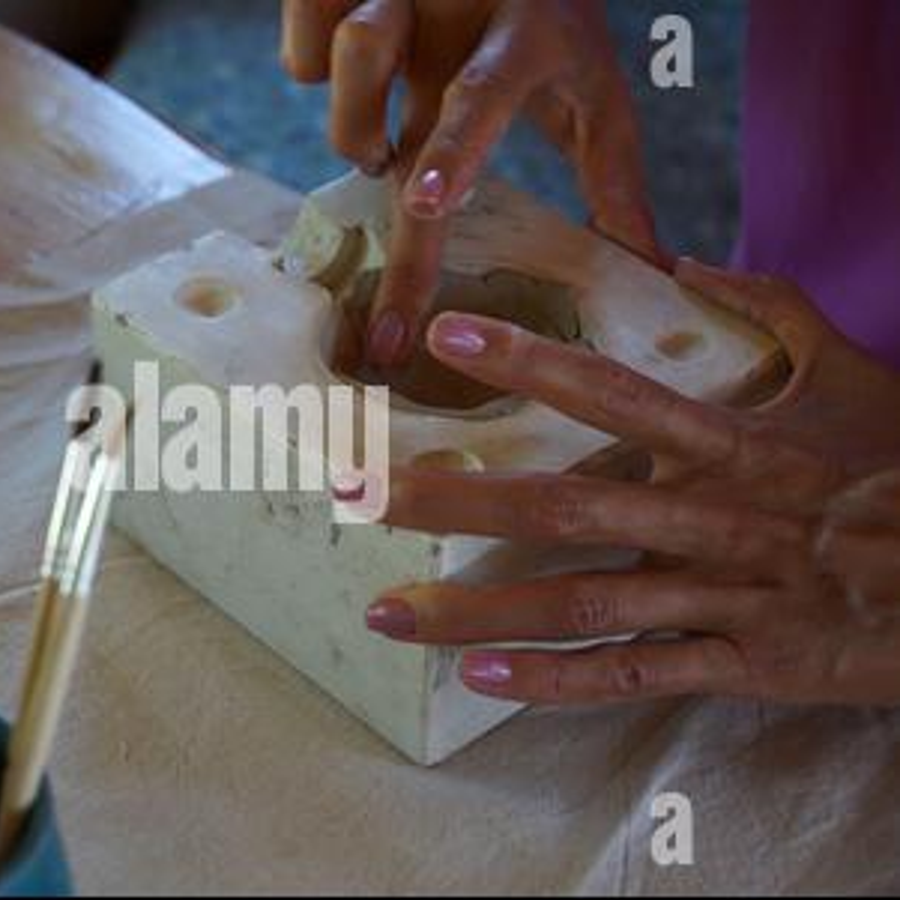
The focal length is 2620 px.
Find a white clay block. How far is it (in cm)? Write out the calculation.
Location: (464, 432)
Edge pixels: (159, 557), (656, 270)
Apparent size = sqrt((656 - 159)^2 + (557 - 270)^2) = 574 px
Real size: about 17.4 cm
Distance from the camera = focal length * real size / apparent size = 2620 * 17.4 / 574 = 79.4 cm
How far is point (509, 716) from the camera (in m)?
0.783
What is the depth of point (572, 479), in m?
0.737
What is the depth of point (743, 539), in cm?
75.6
